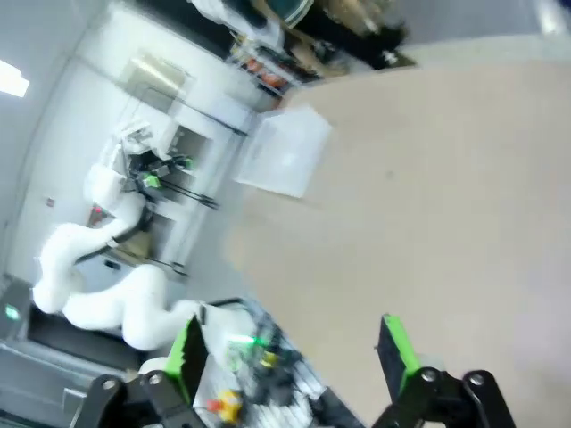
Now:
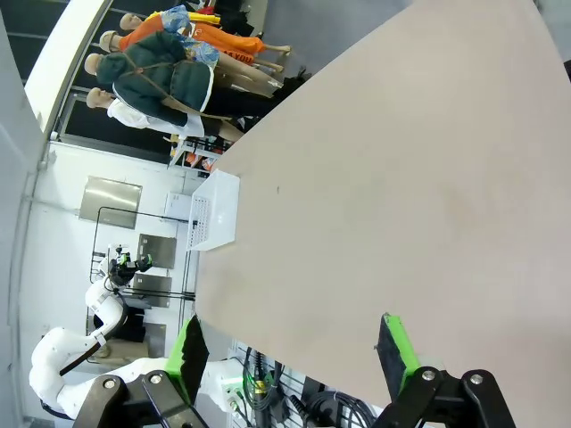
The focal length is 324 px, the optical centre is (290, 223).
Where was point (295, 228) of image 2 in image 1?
[402, 238]
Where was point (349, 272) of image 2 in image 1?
[461, 337]
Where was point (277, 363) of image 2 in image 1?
[295, 347]
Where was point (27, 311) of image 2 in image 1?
[37, 169]
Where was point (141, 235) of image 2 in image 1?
[179, 127]
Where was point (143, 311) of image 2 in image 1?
[156, 201]
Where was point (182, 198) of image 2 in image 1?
[231, 102]
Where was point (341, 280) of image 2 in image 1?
[445, 340]
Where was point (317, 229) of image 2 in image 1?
[435, 258]
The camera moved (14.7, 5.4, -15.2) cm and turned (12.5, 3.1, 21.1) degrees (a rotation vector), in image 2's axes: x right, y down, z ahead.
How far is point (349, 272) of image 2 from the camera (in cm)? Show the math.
Same point in image 1: (461, 337)
Lens distortion: too large to triangulate
Estimated depth ≈ 46.6 cm
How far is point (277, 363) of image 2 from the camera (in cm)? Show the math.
Same point in image 1: (295, 347)
Lens distortion: too large to triangulate
Estimated depth ≈ 82.1 cm
